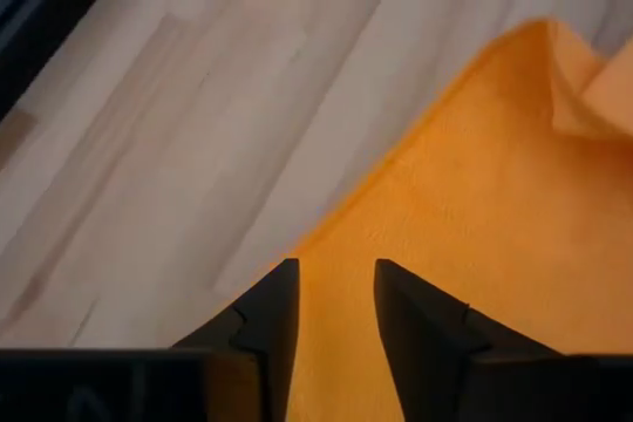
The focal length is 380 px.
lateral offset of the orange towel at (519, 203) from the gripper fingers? 7.1 centimetres right
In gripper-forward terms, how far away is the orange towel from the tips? 4.3 centimetres
